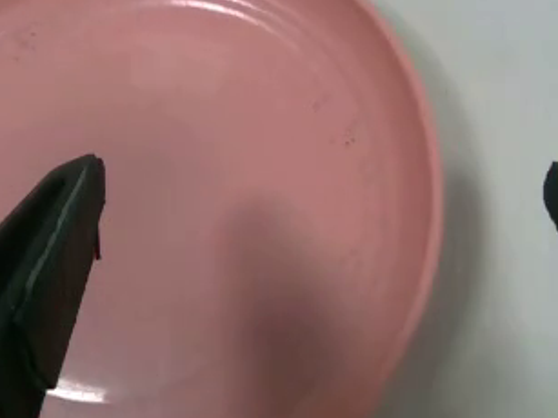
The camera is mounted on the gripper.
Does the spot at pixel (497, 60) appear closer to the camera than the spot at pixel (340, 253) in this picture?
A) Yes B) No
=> B
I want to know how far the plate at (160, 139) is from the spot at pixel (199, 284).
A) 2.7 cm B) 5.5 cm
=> B
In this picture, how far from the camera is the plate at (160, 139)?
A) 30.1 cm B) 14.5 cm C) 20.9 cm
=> C
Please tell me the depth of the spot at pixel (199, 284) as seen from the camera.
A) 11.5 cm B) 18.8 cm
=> B
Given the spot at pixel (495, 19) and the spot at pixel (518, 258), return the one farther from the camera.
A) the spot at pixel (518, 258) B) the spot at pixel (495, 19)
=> B
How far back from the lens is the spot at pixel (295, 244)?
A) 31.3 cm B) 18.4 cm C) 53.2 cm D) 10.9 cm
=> B
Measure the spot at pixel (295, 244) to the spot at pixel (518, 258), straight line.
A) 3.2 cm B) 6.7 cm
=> B
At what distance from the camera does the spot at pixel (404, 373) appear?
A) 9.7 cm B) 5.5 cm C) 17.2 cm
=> C
